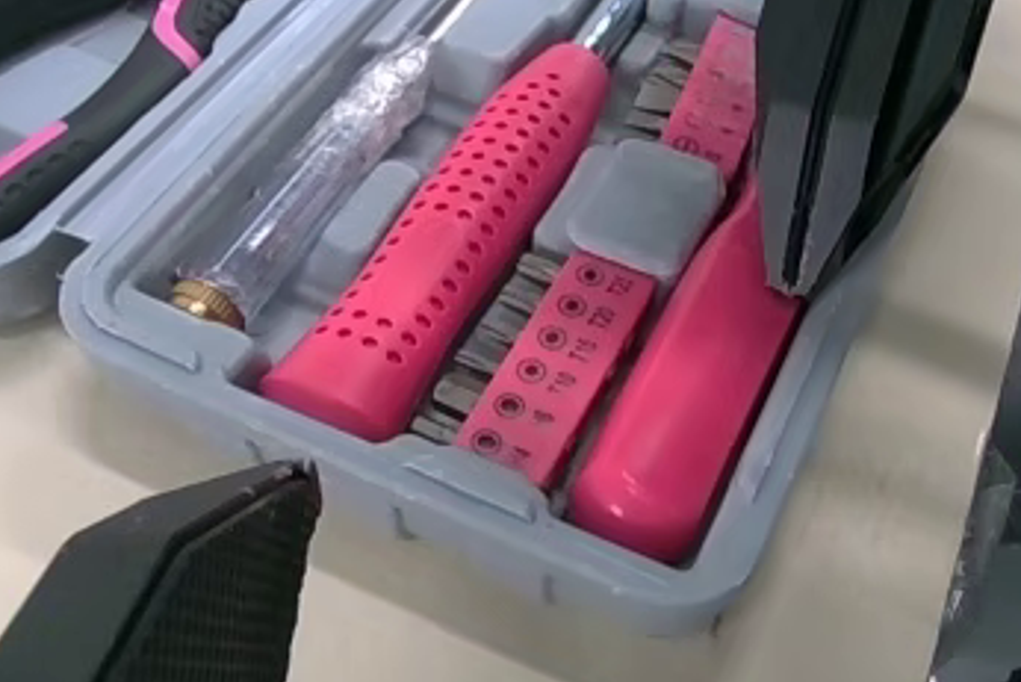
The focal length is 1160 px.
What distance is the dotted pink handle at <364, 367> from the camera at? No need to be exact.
7 inches.
